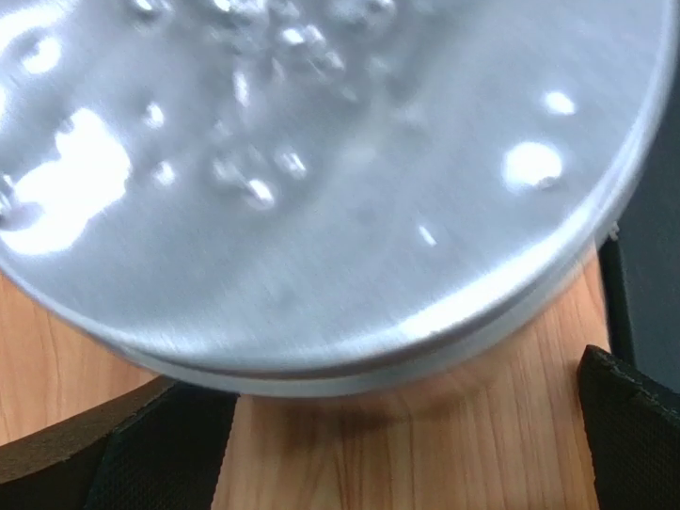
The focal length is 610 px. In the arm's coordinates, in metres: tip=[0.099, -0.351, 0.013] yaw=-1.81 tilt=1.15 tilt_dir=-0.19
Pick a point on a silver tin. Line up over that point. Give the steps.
Silver tin: at (294, 154)
Going straight down, the gripper lands at: (406, 364)
Gap right in the image ≈ -0.002 m
Gap up in the image ≈ 0.009 m
Image right, in the arm's axes = (cos(yaw), sin(yaw)) = (cos(-1.81), sin(-1.81)) = (-0.237, -0.972)
Image up, in the arm's axes = (-sin(yaw), cos(yaw)) = (0.972, -0.237)
Move = gap right * image right + gap up * image up = -0.002 * (-0.237, -0.972) + 0.009 * (0.972, -0.237) = (0.009, 0.000) m
Target = tip + move = (0.099, -0.351) + (0.009, 0.000) = (0.108, -0.351) m
Length of the move = sqrt(0.009^2 + 0.000^2) = 0.009 m
Lined up already (within 0.02 m)? 0.009 < 0.02, so yes
